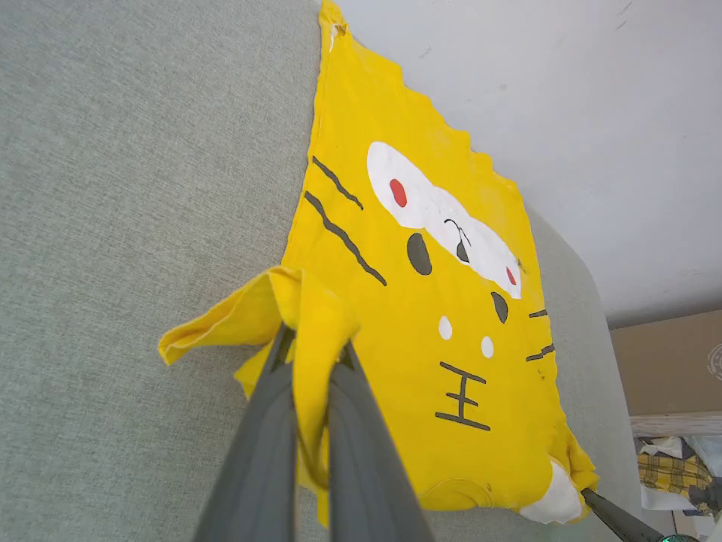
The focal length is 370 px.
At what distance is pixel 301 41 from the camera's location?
0.301 meters

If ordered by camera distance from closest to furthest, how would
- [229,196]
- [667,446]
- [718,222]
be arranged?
[229,196] → [718,222] → [667,446]

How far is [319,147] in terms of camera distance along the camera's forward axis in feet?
0.842

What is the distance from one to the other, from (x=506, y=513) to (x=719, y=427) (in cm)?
96.2

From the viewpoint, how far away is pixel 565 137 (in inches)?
25.47

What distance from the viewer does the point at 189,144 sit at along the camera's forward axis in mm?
193

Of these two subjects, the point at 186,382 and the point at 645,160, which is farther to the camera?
the point at 645,160

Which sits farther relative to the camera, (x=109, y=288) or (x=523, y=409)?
(x=523, y=409)

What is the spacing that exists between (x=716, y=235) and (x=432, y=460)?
3.067ft

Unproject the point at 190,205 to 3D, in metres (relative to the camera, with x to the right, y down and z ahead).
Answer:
(-0.088, -0.034, 0.185)

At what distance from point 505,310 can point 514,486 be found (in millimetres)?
149

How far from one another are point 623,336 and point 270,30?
123.5 centimetres

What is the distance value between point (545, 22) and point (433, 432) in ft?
1.720

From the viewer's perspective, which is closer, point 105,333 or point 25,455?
point 25,455

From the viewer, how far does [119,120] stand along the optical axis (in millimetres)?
172

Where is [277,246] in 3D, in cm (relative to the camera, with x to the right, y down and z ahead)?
(-4.8, -1.4, 21.4)

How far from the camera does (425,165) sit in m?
0.360

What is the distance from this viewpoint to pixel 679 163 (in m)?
0.675

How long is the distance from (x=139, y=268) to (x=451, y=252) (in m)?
0.250

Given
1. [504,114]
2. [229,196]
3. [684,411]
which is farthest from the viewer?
[684,411]

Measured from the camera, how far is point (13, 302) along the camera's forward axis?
0.426 feet

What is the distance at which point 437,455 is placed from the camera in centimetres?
25.7

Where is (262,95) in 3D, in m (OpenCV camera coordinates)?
(-0.066, -0.118, 0.242)
